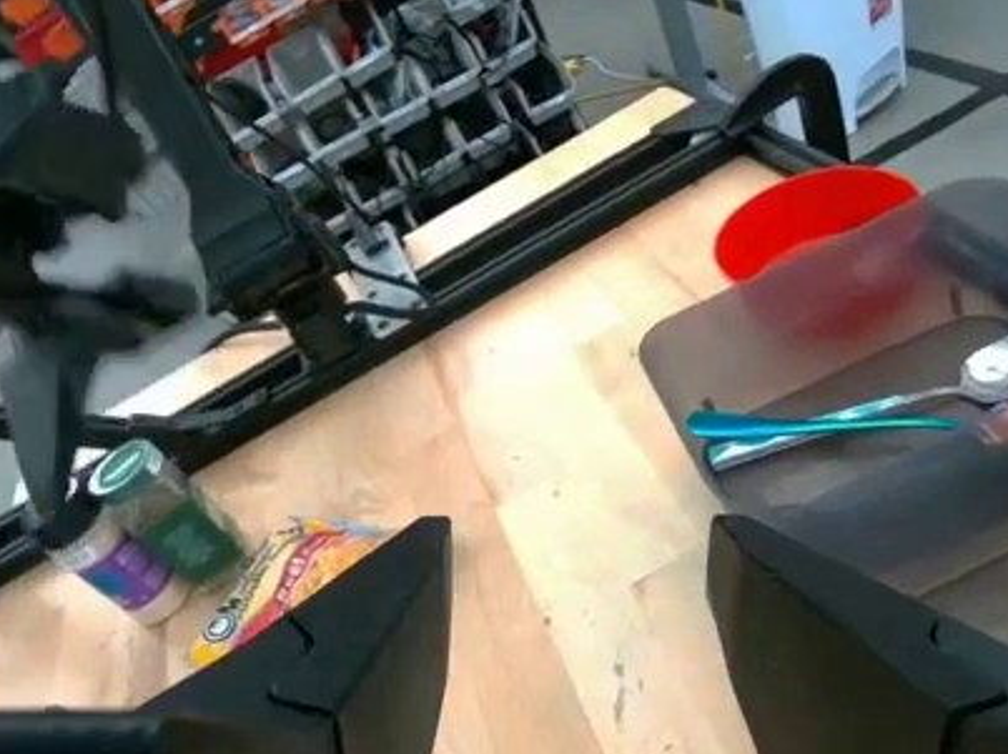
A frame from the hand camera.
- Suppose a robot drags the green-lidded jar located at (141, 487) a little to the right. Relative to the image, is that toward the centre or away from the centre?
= toward the centre
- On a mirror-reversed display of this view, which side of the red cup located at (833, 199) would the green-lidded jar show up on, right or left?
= right
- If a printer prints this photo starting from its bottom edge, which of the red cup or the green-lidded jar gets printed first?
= the green-lidded jar
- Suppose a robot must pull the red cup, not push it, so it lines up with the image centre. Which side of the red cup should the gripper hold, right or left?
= left
